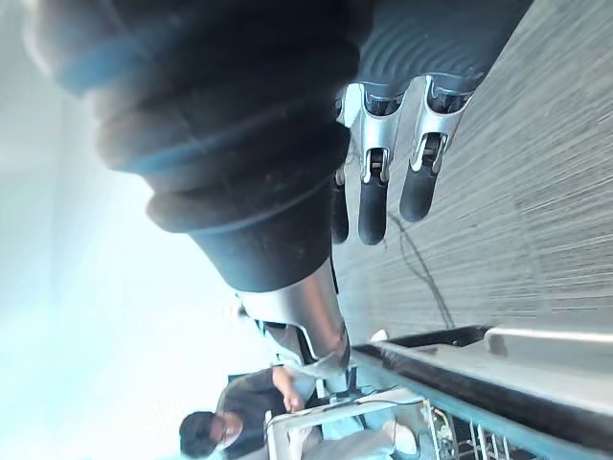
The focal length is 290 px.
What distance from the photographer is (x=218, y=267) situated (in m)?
0.080

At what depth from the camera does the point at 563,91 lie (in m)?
0.623

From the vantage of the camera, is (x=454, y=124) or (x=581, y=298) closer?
(x=454, y=124)

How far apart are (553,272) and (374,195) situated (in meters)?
0.785

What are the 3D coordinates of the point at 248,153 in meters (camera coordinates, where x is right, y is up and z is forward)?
(-0.009, 0.016, 0.052)

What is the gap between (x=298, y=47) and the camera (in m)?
0.046

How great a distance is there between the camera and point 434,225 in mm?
1058

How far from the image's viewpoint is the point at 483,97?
0.810m

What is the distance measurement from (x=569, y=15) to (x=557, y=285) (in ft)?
1.928

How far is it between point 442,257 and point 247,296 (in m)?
1.093

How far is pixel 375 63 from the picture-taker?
0.240 ft

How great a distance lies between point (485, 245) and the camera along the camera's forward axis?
875 millimetres

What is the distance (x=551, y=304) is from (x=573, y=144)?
379 mm

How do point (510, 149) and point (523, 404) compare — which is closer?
point (523, 404)

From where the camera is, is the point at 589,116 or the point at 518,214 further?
the point at 518,214

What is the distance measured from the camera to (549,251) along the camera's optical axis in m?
0.706

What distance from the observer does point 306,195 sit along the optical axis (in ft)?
0.207

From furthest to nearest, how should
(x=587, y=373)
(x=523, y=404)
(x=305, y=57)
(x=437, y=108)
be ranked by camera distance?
1. (x=437, y=108)
2. (x=587, y=373)
3. (x=523, y=404)
4. (x=305, y=57)

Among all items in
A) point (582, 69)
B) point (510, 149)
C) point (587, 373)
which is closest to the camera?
point (587, 373)

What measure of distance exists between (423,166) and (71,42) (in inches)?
5.86

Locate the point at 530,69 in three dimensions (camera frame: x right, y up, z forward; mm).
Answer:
(542, 404, 680)

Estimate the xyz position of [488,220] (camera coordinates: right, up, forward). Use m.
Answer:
(0.551, 0.058, 0.854)

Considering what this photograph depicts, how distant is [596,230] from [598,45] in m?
0.368
